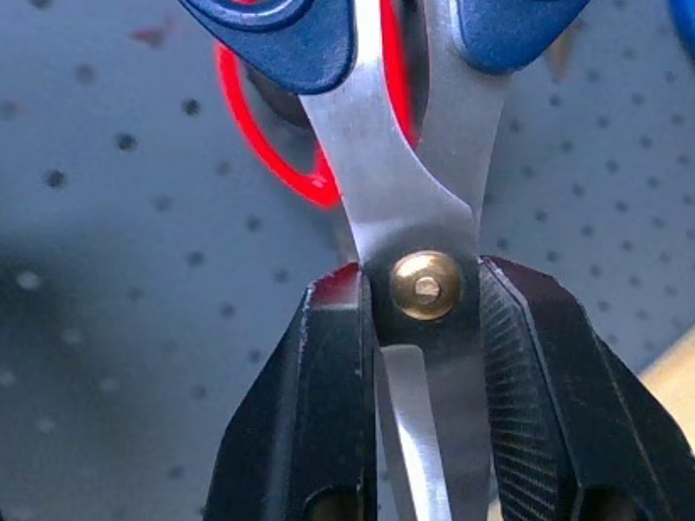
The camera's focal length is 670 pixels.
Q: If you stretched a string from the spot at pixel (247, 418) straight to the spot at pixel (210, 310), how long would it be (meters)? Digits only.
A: 0.202
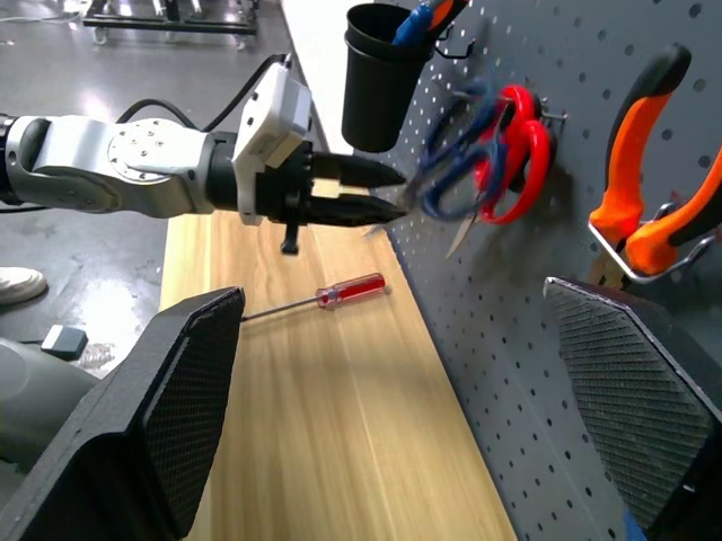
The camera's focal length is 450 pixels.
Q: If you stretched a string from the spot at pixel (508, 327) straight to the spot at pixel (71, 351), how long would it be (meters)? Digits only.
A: 1.190
